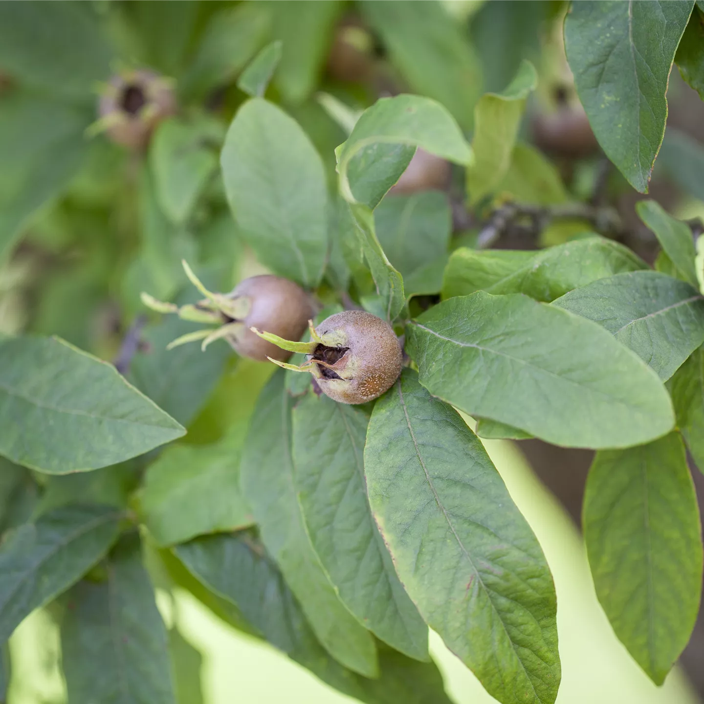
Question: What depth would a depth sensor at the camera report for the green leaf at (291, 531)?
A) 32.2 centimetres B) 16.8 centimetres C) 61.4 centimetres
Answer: A

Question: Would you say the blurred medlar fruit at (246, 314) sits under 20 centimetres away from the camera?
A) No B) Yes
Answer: A

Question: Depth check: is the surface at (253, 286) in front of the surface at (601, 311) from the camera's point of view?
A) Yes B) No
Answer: B

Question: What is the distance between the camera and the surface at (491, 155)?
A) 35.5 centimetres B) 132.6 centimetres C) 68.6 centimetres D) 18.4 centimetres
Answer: A

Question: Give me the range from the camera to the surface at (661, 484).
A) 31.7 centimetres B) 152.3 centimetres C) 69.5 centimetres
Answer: A

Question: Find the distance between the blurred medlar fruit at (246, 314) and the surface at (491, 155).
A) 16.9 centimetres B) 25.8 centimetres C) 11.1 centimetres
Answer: C

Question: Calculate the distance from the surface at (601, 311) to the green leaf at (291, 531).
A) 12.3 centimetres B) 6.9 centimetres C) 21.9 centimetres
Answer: A

